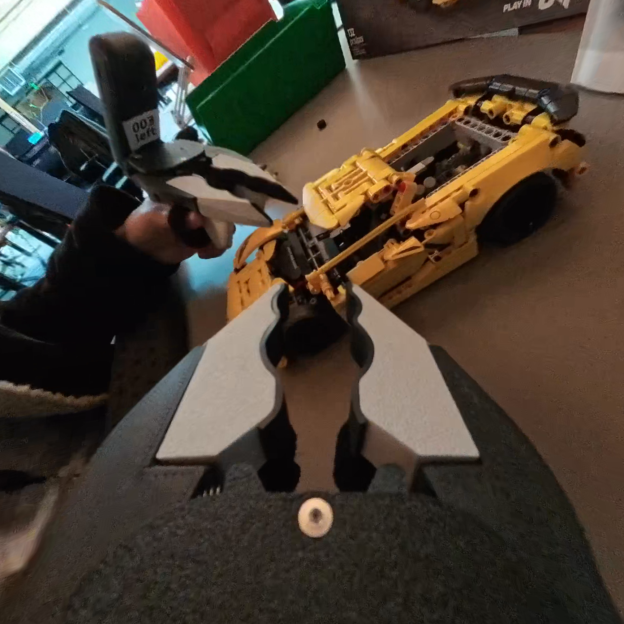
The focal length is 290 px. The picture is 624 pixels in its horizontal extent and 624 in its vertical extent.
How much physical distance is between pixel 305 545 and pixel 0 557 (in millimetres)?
349

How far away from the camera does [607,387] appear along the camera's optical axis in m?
0.13

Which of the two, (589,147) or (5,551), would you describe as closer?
(589,147)

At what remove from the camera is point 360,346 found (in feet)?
0.34

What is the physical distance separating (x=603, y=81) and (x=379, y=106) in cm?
24.5

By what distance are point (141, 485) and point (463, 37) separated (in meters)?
0.54

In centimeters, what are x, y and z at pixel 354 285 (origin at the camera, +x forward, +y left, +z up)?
(13.2, -2.0, 1.2)

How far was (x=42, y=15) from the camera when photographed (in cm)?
430.8

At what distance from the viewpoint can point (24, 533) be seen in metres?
0.26

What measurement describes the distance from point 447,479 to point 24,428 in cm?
40.4

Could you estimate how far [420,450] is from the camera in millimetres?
63

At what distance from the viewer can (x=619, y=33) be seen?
199mm

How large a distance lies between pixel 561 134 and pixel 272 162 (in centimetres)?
40.6

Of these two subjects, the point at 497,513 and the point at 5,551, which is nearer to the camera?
the point at 497,513

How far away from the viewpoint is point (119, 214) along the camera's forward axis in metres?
0.35

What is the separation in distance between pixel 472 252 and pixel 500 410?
15.1 centimetres

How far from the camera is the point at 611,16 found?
199mm

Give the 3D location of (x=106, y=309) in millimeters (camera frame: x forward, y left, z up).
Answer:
(369, 253, 3)

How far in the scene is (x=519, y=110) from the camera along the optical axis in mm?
184

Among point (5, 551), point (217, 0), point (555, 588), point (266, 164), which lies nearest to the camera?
point (555, 588)

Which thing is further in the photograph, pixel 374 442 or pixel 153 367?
pixel 153 367

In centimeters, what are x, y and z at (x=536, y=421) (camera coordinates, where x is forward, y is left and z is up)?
(13.9, -11.1, -5.4)

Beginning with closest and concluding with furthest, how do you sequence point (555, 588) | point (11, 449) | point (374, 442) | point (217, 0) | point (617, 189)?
point (555, 588), point (374, 442), point (617, 189), point (11, 449), point (217, 0)
